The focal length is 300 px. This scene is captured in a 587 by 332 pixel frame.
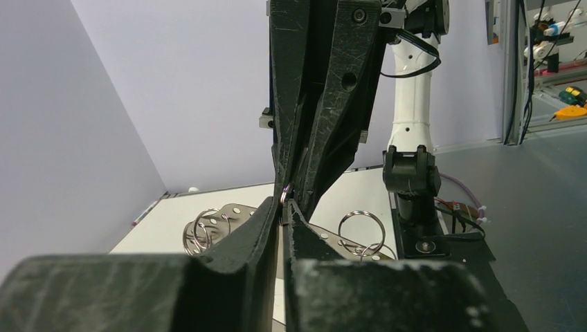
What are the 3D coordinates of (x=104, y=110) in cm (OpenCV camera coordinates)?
(-54.0, -17.2, 85.8)

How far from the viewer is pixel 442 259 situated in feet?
1.527

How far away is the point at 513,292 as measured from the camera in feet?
1.272

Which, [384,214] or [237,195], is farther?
[237,195]

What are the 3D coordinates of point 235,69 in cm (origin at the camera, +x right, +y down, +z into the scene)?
(-15.2, -26.8, 79.9)

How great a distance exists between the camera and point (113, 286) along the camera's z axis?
3.2 centimetres

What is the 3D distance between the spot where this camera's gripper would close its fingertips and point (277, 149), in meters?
0.030

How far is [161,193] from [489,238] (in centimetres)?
95.1

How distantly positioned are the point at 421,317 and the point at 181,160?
1.024 metres

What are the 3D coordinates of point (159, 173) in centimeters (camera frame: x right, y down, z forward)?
(-45.6, 1.2, 103.0)

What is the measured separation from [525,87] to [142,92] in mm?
989

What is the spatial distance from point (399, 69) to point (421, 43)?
49mm

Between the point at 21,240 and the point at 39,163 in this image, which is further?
the point at 39,163

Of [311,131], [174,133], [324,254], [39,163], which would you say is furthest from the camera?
[174,133]

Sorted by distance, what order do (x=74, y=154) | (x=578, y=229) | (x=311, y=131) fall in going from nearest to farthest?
(x=311, y=131) < (x=578, y=229) < (x=74, y=154)

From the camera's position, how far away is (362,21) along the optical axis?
0.152 m

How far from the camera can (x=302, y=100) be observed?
6.52 inches

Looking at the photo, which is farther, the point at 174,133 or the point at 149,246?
the point at 174,133

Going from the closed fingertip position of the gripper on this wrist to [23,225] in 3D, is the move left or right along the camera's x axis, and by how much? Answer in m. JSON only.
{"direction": "left", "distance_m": 0.565}

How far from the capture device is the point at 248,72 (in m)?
0.795

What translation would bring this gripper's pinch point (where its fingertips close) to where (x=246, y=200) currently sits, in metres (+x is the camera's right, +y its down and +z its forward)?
(-0.119, 0.066, 0.666)

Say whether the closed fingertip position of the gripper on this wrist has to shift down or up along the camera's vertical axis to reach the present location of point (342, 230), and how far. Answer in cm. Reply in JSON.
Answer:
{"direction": "down", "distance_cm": 10.4}

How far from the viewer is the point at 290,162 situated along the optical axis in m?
0.158

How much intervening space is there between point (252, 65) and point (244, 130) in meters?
0.188

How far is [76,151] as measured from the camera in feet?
2.490

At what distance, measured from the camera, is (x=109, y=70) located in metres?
0.882

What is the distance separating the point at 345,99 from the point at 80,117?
2.821ft
